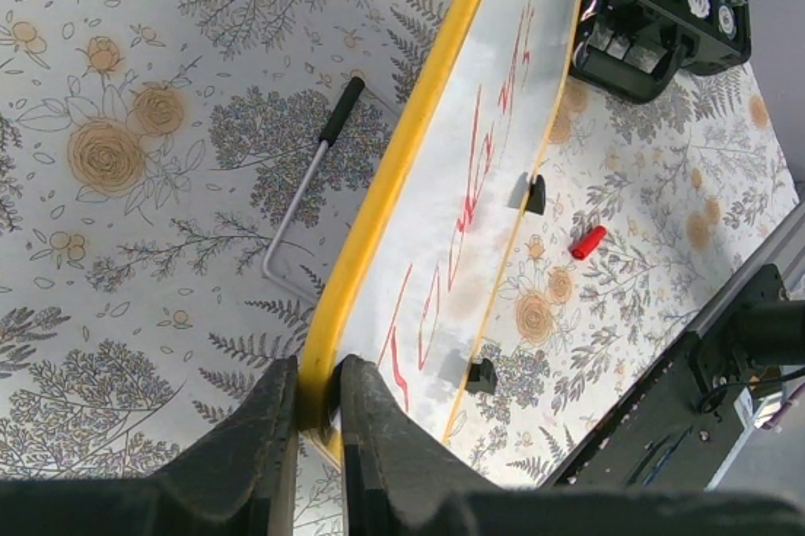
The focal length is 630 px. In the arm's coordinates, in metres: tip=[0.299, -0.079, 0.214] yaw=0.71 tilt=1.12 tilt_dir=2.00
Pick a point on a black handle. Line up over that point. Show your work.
Black handle: pixel (356, 85)
Where the gripper would land: (132, 390)
Error right in the image ≈ 0.130 m
Error up in the image ≈ 0.201 m
Image right, in the arm's axes = (cos(yaw), sin(yaw)) = (cos(0.71), sin(0.71)) = (0.758, 0.652)
Image up, in the arm's axes = (-sin(yaw), cos(yaw)) = (-0.652, 0.758)
Move = error right × image right + error up × image up = 0.130 × (0.758, 0.652) + 0.201 × (-0.652, 0.758) = (-0.033, 0.237) m
Target = tip + move = (0.299, -0.079) + (-0.033, 0.237) = (0.266, 0.158) m
Length of the move = √((-0.033)² + 0.237²) = 0.239 m
Lined up before moving (within 0.02 m)? 0.239 ≥ 0.02, so no
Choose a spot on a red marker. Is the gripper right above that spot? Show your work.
Red marker: pixel (588, 245)
Where the gripper would land: (132, 390)
Error right in the image ≈ 0.359 m
Error up in the image ≈ 0.123 m
Image right, in the arm's axes = (cos(yaw), sin(yaw)) = (cos(0.71), sin(0.71)) = (0.758, 0.652)
Image up, in the arm's axes = (-sin(yaw), cos(yaw)) = (-0.652, 0.758)
Move = error right × image right + error up × image up = 0.359 × (0.758, 0.652) + 0.123 × (-0.652, 0.758) = (0.192, 0.327) m
Target = tip + move = (0.299, -0.079) + (0.192, 0.327) = (0.491, 0.248) m
Length of the move = √(0.192² + 0.327²) = 0.379 m
Lined up (within 0.02 m)? 0.379 ≥ 0.02, so no
